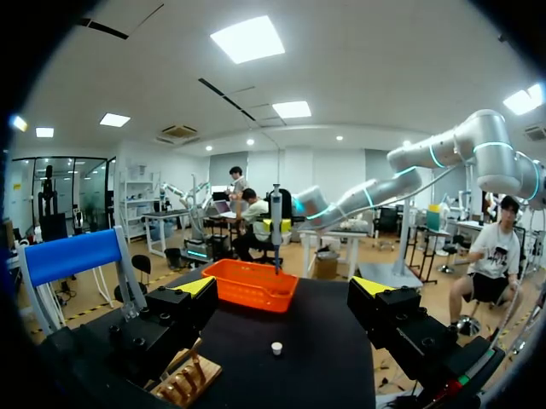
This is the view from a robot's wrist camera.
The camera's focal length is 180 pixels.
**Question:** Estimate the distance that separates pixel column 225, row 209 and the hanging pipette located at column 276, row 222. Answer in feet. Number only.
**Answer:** 8.3

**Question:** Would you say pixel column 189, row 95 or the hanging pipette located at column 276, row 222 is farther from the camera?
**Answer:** pixel column 189, row 95

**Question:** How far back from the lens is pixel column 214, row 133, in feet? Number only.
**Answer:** 13.1

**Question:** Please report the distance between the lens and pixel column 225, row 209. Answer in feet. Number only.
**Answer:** 9.2

